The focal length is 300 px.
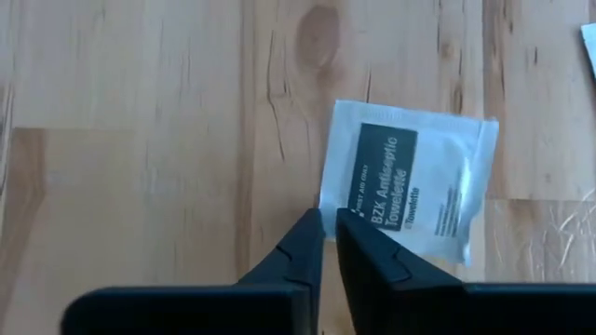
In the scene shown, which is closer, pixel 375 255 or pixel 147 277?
pixel 375 255

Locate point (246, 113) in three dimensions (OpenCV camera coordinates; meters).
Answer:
(-0.019, -0.019, 0.104)

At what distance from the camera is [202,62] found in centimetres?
10.5

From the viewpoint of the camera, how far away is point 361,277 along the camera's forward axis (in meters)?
0.07

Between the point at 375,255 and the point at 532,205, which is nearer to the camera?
the point at 375,255

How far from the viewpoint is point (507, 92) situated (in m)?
0.11

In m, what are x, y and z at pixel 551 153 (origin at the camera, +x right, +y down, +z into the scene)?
(0.092, -0.006, 0.111)

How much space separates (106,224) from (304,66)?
0.277ft

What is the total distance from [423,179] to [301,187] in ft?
0.14

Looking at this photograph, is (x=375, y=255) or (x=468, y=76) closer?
(x=375, y=255)

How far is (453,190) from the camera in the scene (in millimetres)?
103

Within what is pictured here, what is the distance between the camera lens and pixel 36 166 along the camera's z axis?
0.325 ft

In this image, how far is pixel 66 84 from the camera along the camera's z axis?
10.1 centimetres

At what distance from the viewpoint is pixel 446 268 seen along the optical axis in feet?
0.34

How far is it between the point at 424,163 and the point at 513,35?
0.06m

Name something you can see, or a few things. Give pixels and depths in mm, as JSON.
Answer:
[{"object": "towelette packet", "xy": [409, 179], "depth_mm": 103}]

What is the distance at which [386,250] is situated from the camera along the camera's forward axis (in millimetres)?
72

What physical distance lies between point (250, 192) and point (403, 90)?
6.4cm
